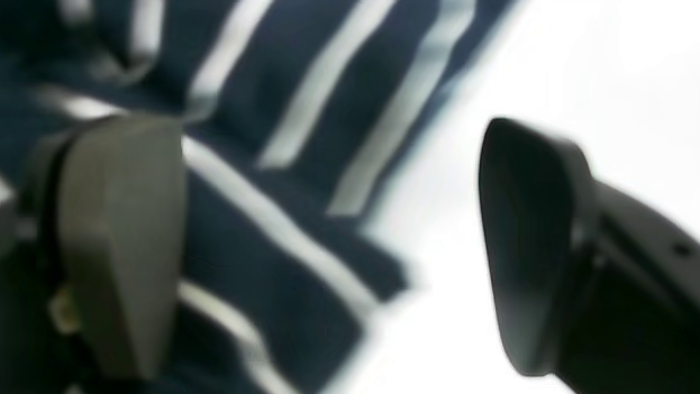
> So how far away from us is pixel <684, 75> in this picture?
22.0 cm
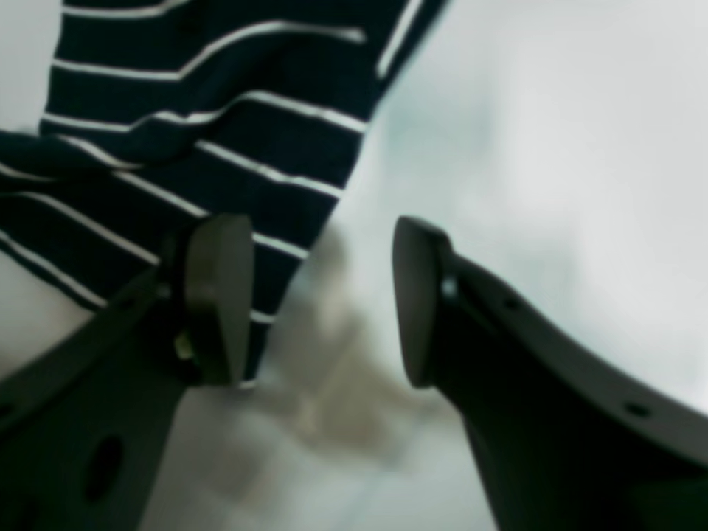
> So how far away from us is pixel <526, 346> in this picture?
6.8 cm
